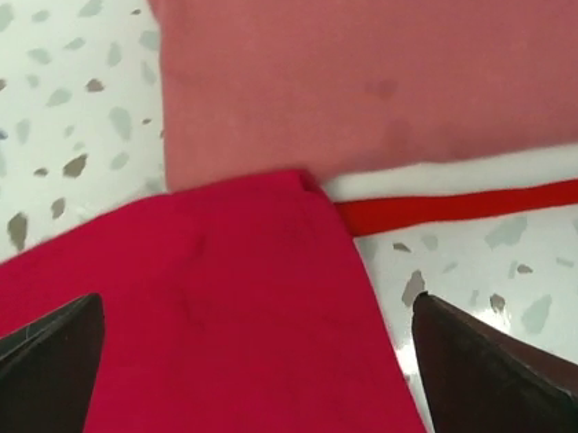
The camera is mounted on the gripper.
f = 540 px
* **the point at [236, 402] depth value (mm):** 339
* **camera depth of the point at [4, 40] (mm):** 341
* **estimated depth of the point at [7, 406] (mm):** 89
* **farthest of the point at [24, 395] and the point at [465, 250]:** point at [465, 250]
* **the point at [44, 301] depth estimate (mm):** 341
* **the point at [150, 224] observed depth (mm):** 329
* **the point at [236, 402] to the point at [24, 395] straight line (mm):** 259
